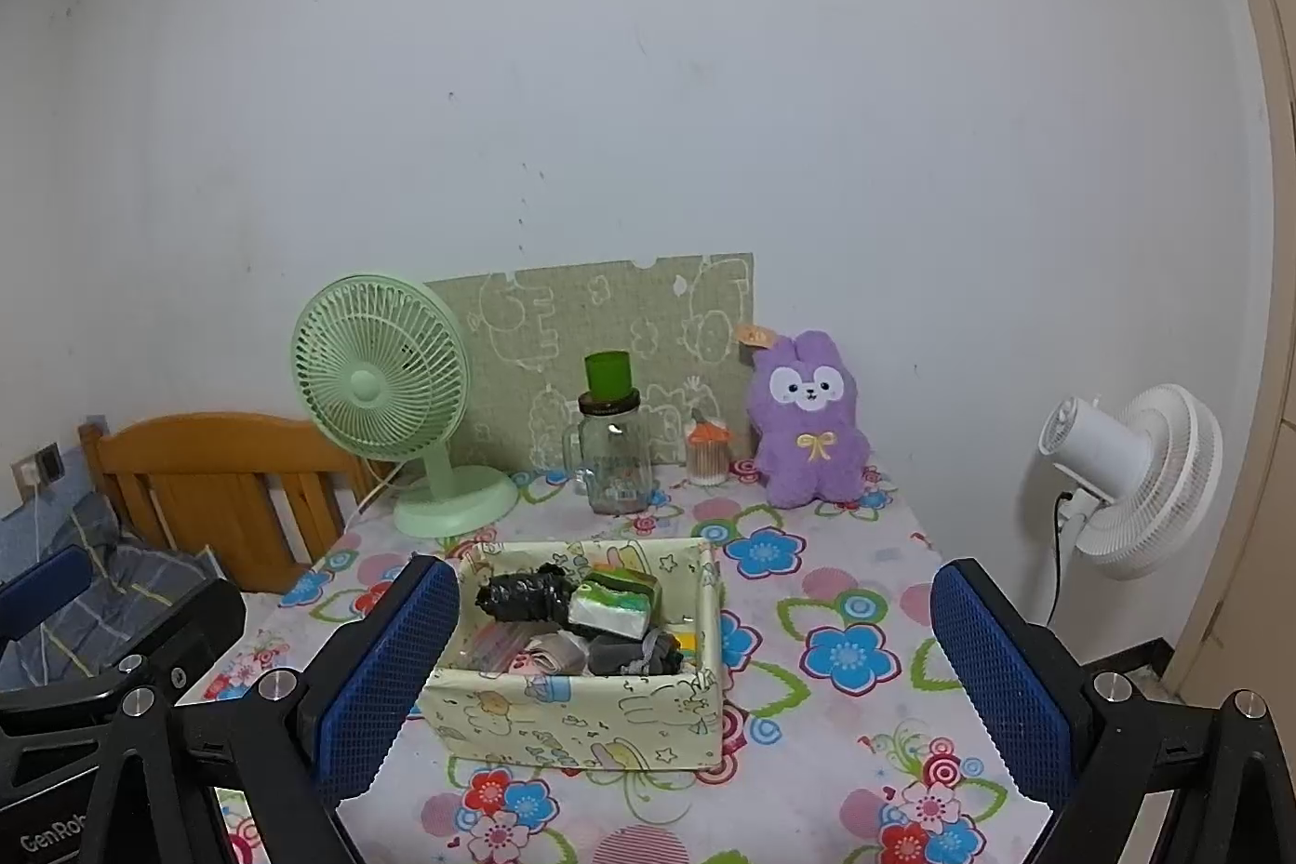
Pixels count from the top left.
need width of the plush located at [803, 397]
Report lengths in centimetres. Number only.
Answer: 12.1
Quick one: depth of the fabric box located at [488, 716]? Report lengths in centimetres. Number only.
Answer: 29.9
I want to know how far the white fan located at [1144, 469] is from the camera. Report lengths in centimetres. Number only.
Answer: 58.9
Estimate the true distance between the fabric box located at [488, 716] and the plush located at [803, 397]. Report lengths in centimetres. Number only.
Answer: 49.0
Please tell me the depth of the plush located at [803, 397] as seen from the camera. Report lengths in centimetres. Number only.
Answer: 66.7
